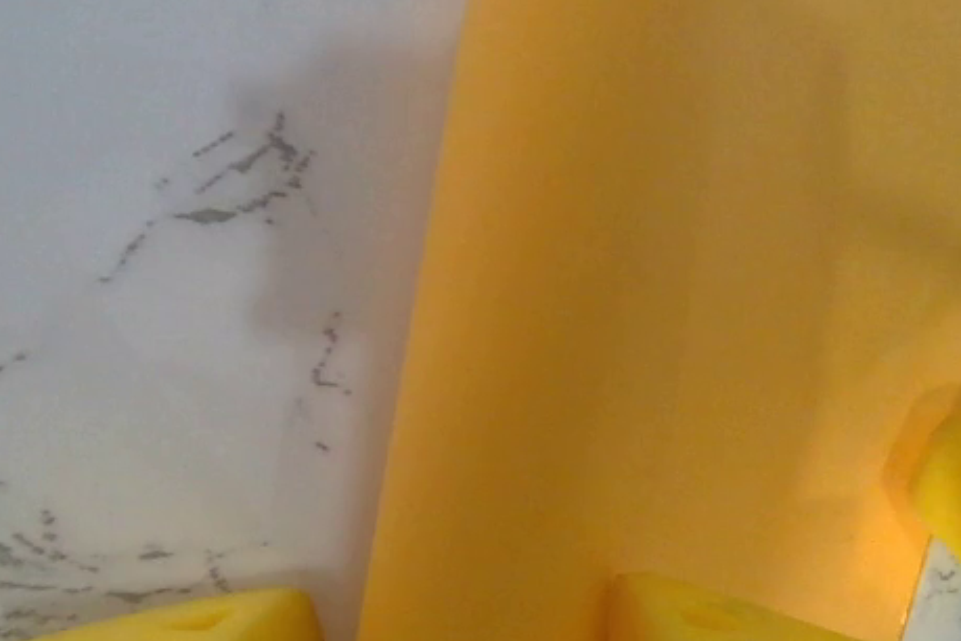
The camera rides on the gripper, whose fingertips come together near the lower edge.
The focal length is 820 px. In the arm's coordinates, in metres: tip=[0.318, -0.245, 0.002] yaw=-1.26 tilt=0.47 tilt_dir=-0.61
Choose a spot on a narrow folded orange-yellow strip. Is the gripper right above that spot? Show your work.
Narrow folded orange-yellow strip: at (717, 277)
Where the gripper would land: (449, 614)
Offset right in the image ≈ 0.031 m
Offset up in the image ≈ 0.038 m
Image right, in the arm's axes = (cos(yaw), sin(yaw)) = (cos(-1.26), sin(-1.26)) = (0.306, -0.952)
Image up, in the arm's axes = (-sin(yaw), cos(yaw)) = (0.952, 0.306)
Move = offset right × image right + offset up × image up = 0.031 × (0.306, -0.952) + 0.038 × (0.952, 0.306) = (0.046, -0.018) m
New position = tip + move = (0.318, -0.245) + (0.046, -0.018) = (0.364, -0.263) m
Distance to move = √(0.046² + (-0.018)²) = 0.049 m
Lined up (within 0.02 m)? 0.049 ≥ 0.02, so no
